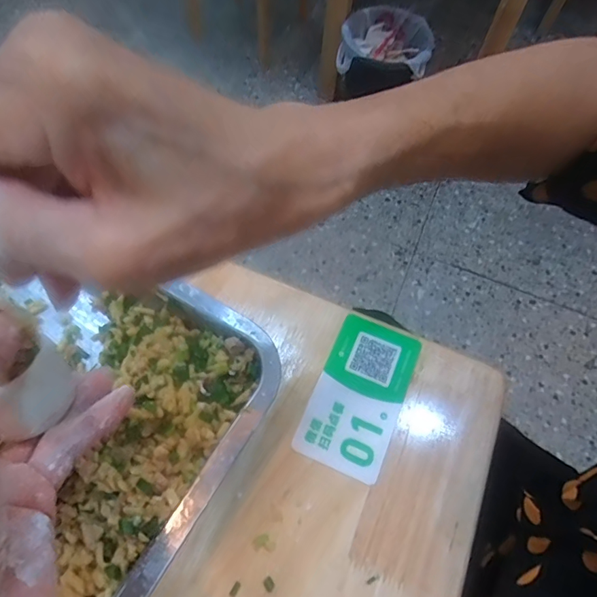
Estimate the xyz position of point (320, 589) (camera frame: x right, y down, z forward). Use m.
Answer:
(0.013, 0.170, 0.276)

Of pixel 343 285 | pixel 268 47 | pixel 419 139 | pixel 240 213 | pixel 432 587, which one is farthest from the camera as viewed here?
pixel 268 47

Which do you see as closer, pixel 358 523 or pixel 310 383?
pixel 358 523

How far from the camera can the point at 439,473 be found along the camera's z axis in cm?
30.8

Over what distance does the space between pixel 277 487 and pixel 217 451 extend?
0.058 m

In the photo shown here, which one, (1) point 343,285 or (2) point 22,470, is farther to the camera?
(1) point 343,285

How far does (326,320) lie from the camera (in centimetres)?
35.5

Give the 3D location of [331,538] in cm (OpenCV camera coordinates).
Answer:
(2.0, 14.7, 28.9)

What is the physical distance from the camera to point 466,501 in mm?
299

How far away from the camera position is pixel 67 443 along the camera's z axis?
0.704ft

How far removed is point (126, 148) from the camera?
127mm

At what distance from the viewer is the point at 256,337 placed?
0.298 meters

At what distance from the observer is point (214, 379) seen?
0.973 feet

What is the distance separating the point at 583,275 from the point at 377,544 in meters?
1.204

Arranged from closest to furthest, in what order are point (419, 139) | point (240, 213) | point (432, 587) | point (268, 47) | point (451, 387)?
point (240, 213), point (419, 139), point (432, 587), point (451, 387), point (268, 47)

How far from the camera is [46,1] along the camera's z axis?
5.643ft

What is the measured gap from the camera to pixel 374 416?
12.75 inches

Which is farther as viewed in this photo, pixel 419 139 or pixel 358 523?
pixel 358 523

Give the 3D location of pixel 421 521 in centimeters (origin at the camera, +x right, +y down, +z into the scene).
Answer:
(7.7, 13.9, 29.4)

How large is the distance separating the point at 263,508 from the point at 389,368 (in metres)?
0.128

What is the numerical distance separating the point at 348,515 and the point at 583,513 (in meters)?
0.129

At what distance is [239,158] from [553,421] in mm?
1159

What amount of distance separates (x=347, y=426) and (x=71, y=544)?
175 mm
